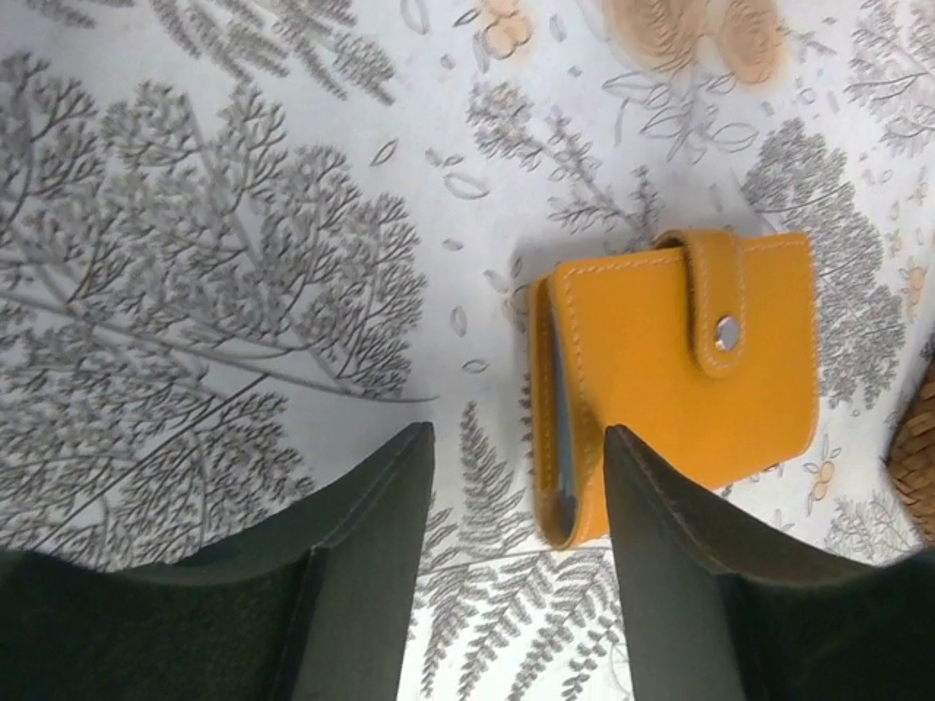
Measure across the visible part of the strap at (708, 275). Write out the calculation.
Physical size: about 3.8 cm
Edges: (693, 229), (736, 359)
Apparent size = sqrt((736 - 693)^2 + (359 - 229)^2) = 137 px
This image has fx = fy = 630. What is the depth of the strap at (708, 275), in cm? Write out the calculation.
Depth = focal length * physical size / apparent size = 630 * 3.8 / 137 = 17.5 cm
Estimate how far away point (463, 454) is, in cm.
15.9
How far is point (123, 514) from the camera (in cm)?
11.9
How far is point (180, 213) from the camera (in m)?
0.118
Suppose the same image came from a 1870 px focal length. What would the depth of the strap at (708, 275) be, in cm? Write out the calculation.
Depth = focal length * physical size / apparent size = 1870 * 3.8 / 137 = 51.9 cm
